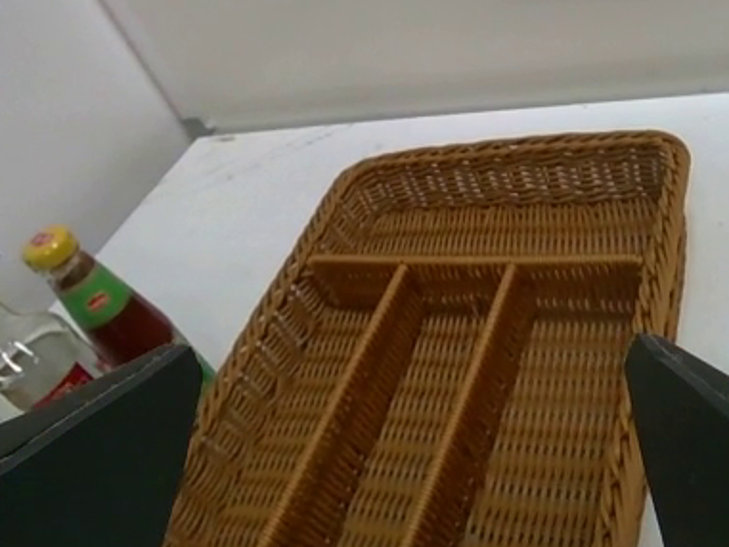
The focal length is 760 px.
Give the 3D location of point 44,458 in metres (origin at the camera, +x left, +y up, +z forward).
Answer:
(0.039, -0.023, 0.096)

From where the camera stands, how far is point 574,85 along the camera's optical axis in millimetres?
722

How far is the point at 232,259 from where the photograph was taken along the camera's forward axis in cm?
74.0

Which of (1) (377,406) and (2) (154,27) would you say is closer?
(1) (377,406)

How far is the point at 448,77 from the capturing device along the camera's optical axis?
787mm

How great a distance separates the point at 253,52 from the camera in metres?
0.888

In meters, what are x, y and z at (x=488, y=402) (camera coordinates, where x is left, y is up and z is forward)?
(-0.075, -0.077, 0.449)

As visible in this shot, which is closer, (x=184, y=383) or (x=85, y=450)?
(x=85, y=450)

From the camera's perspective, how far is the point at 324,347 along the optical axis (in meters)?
0.578

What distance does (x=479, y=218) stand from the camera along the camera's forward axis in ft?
1.999

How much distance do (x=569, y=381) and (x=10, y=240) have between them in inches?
26.10

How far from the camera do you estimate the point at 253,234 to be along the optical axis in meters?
0.757

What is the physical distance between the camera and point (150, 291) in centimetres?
76.1

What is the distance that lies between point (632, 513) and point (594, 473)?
71 mm

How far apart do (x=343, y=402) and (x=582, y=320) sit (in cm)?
16.6

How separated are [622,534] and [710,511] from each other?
0.844ft

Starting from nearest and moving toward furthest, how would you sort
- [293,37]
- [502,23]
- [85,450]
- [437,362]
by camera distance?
[85,450] → [437,362] → [502,23] → [293,37]

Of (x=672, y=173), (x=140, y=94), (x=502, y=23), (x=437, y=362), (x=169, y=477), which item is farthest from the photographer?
(x=140, y=94)

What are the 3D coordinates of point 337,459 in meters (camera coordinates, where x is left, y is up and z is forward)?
(0.016, -0.114, 0.465)

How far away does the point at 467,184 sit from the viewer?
0.612m

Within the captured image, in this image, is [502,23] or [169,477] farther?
[502,23]

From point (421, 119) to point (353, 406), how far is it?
396mm

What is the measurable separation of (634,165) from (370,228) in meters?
0.228
